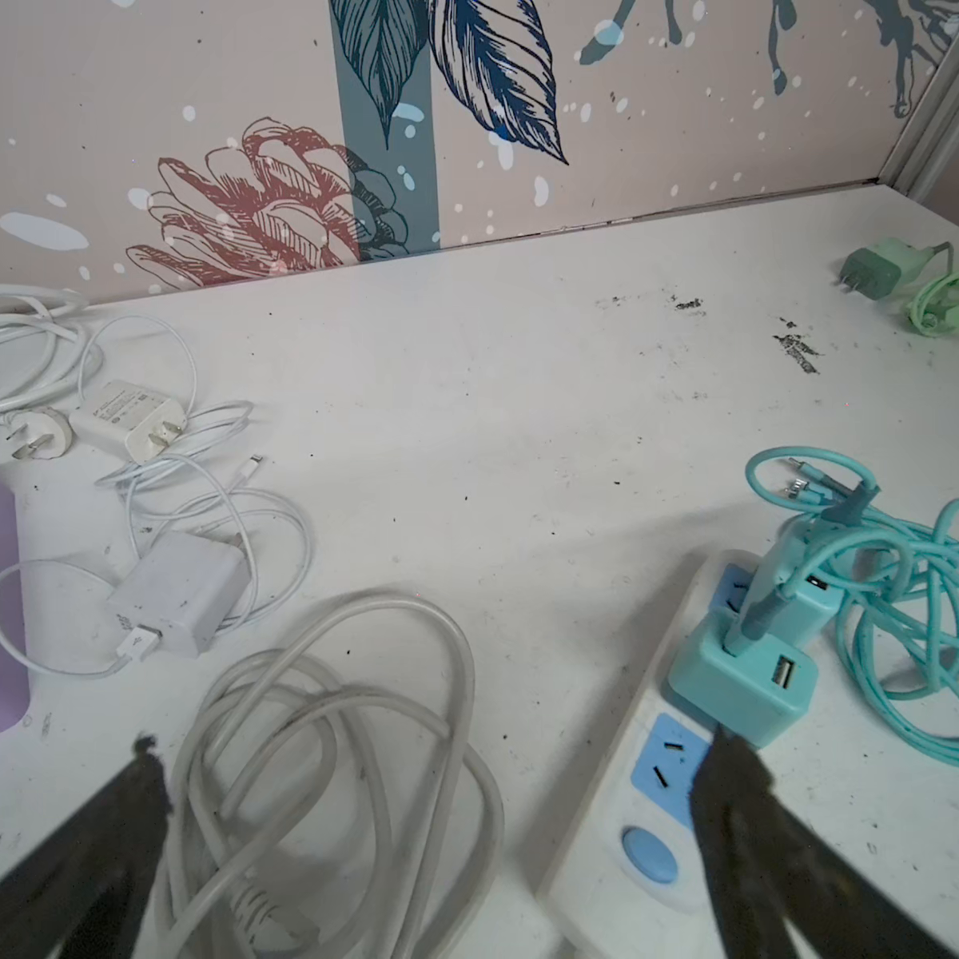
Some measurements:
Does the hand show up to the right of the white power strip in the frame?
[A] No
[B] Yes
Answer:
A
Would the gripper's fingertips be short of the white power strip after a 110 mm push forward?
[A] No
[B] Yes
Answer:
A
To increase the distance from the white power strip, which vertical direction in the image should the gripper take?
[A] down
[B] up
Answer:
B
